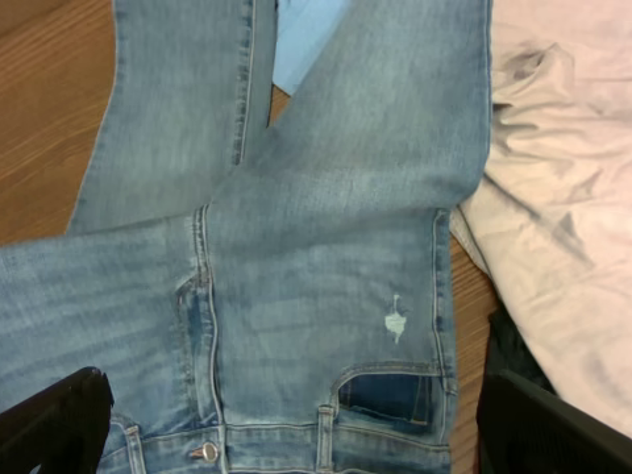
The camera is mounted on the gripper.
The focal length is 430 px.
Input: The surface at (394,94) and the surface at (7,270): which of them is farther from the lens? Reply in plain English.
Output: Out of the surface at (394,94) and the surface at (7,270), the one further from the camera is the surface at (394,94).
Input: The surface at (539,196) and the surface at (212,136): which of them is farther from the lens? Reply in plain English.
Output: Out of the surface at (539,196) and the surface at (212,136), the one further from the camera is the surface at (212,136).
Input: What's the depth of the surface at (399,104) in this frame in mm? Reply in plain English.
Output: The z-distance from the camera to the surface at (399,104) is 376 millimetres.
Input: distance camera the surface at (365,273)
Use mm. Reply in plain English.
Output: From the lens, the surface at (365,273) is about 389 millimetres away.
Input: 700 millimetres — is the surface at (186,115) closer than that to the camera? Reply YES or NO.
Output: YES.
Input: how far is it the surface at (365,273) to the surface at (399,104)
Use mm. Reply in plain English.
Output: A straight line from the surface at (365,273) to the surface at (399,104) would be 151 millimetres long.
